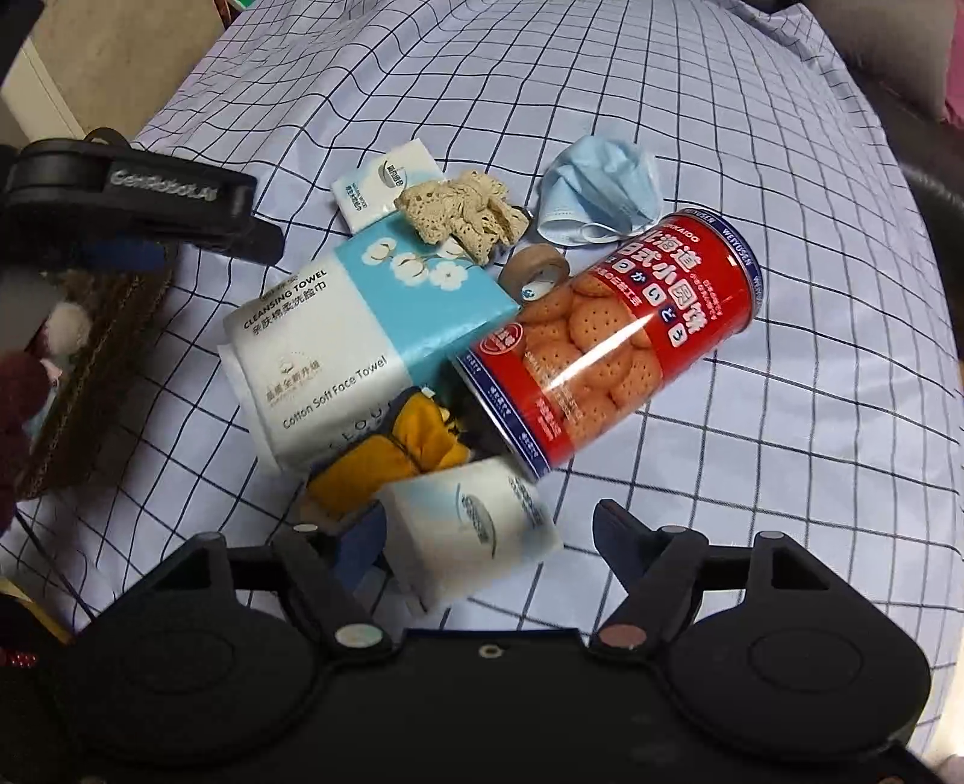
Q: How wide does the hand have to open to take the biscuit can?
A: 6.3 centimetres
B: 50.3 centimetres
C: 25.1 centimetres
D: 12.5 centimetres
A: A: 6.3 centimetres
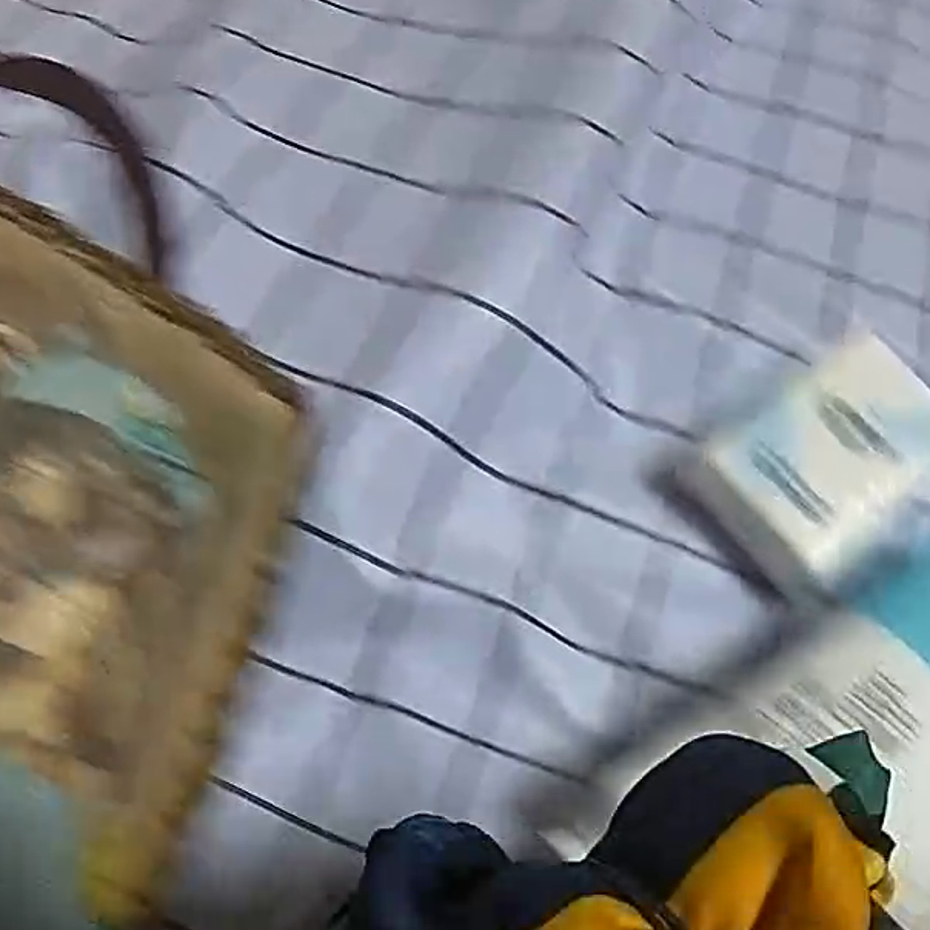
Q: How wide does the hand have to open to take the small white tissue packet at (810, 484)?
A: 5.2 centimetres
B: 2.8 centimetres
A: A: 5.2 centimetres
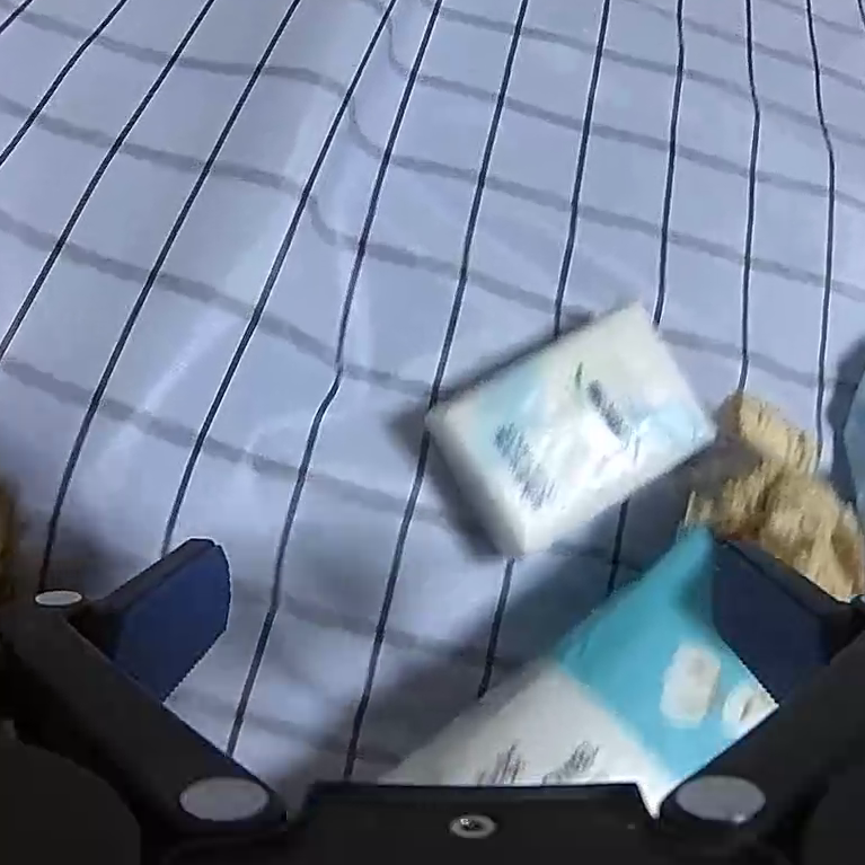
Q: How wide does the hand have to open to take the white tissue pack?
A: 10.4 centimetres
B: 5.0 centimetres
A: B: 5.0 centimetres
